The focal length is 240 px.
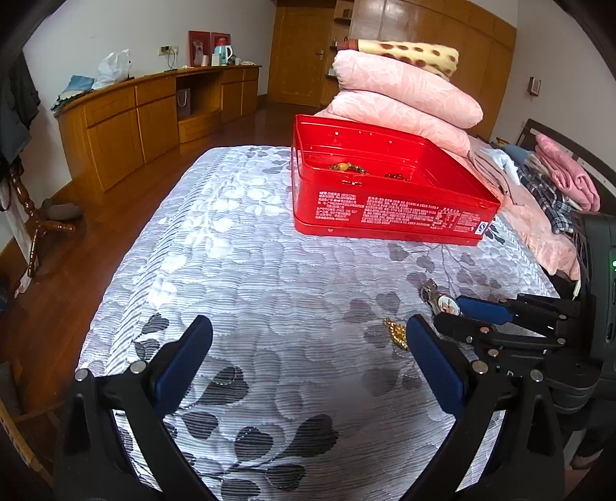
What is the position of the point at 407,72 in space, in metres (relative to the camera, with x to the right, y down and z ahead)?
(0.375, -0.696, 0.658)

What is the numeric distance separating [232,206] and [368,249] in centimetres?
15.0

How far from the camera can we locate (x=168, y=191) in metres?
1.080

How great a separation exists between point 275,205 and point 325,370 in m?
0.178

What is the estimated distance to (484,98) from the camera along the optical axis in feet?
6.841

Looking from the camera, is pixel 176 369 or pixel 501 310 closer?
pixel 176 369

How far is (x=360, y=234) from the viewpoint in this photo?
0.229 m

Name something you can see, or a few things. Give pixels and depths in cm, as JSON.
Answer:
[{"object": "watch", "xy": [443, 303], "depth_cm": 17.8}, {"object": "gold pendant", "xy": [397, 333], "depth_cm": 15.7}, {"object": "wooden cabinet", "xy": [135, 123], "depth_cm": 98.6}, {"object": "open red tin", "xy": [385, 208], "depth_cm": 20.9}]

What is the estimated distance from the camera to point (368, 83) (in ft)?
2.398

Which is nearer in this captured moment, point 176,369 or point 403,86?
point 176,369

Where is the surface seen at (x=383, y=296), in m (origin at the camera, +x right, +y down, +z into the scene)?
(0.060, 0.035, 0.185)

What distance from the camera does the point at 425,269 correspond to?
8.41 inches

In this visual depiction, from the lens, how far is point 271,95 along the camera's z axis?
3.374 meters

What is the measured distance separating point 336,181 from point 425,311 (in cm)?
13.1

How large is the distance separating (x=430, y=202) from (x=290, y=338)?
0.177 m

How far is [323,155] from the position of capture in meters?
0.381

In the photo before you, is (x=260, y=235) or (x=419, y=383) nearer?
(x=419, y=383)

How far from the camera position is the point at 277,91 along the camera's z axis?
129.85 inches
